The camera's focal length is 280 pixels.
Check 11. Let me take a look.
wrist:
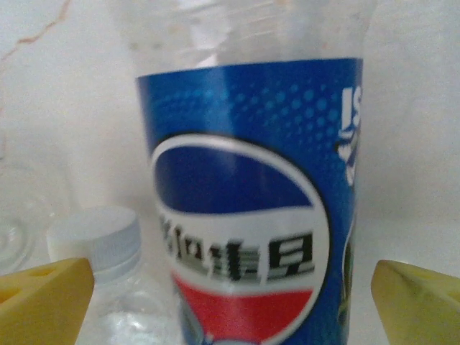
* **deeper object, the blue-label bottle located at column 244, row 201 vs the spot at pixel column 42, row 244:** The spot at pixel column 42, row 244.
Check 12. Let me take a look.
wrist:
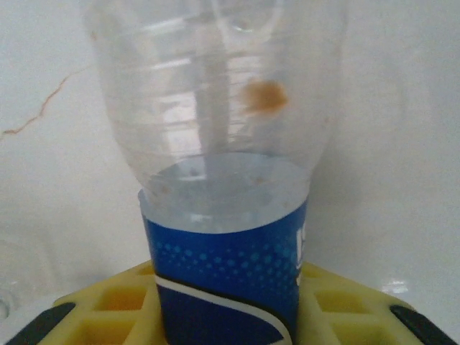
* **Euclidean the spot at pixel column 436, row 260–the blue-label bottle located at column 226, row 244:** 100 mm.
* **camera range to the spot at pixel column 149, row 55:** 103 mm.
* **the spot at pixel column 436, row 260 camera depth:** 107 mm.
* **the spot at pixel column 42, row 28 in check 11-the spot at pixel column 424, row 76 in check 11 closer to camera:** The spot at pixel column 424, row 76 in check 11.
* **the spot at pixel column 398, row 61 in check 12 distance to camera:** 93 mm.
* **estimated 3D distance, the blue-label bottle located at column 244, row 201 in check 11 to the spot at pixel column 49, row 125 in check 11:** 121 mm.
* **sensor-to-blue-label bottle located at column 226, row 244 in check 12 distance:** 52 mm.
